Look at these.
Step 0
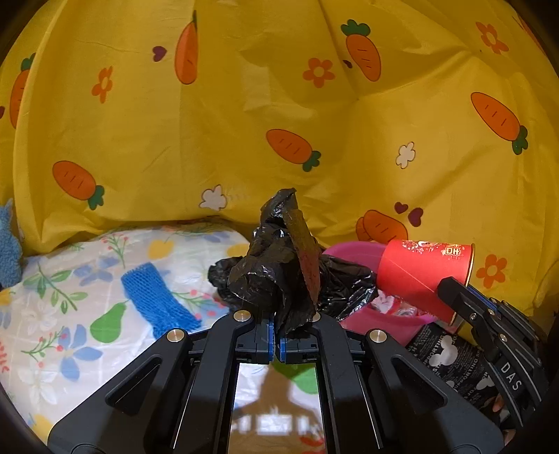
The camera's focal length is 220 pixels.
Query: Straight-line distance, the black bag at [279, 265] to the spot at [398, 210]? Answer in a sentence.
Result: A string stretched from the black bag at [279, 265] to the spot at [398, 210] would measure 19.2 in.
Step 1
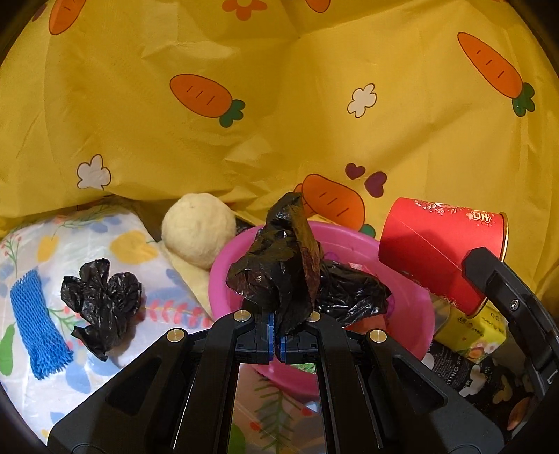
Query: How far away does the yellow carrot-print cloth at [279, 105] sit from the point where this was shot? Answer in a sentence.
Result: In this image, the depth of the yellow carrot-print cloth at [279, 105] is roughly 16.5 in.
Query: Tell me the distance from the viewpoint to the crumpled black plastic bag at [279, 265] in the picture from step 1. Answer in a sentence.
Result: The camera is separated from the crumpled black plastic bag at [279, 265] in the picture from step 1 by 3.4 in.
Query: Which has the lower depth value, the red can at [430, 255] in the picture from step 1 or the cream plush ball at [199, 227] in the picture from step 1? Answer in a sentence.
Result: Comparing how far the red can at [430, 255] in the picture from step 1 and the cream plush ball at [199, 227] in the picture from step 1 are from the camera, the nearer is the red can.
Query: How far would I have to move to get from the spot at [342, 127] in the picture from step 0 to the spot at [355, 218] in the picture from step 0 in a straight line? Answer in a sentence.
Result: A straight line from the spot at [342, 127] in the picture from step 0 to the spot at [355, 218] in the picture from step 0 would be 10.4 in long.
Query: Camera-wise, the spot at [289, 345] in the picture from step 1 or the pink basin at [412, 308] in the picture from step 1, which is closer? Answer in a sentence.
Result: Of the pink basin at [412, 308] in the picture from step 1 and the spot at [289, 345] in the picture from step 1, the one nearer the lens is the spot at [289, 345] in the picture from step 1.
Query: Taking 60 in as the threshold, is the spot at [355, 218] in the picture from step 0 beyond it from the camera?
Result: no
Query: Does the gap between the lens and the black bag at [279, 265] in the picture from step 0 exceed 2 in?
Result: yes
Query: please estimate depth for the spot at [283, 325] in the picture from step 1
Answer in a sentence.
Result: Measured from the camera, the spot at [283, 325] in the picture from step 1 is 3.1 in away.
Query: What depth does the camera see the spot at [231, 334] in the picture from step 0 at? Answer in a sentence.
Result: Seen from the camera, the spot at [231, 334] in the picture from step 0 lies at a depth of 2.7 in.
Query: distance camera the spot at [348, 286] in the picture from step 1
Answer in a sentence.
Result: The scene depth at the spot at [348, 286] in the picture from step 1 is 5.9 in.
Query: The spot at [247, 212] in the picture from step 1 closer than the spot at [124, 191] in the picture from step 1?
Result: no
